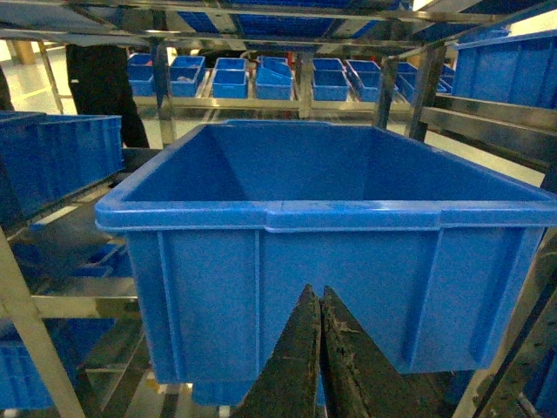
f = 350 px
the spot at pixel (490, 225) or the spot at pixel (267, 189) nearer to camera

the spot at pixel (490, 225)

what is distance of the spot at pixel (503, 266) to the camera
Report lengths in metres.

0.278 m

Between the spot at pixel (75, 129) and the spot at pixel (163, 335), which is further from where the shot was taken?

the spot at pixel (75, 129)

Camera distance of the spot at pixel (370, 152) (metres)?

0.691 m

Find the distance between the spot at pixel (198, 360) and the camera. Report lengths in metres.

0.290 m

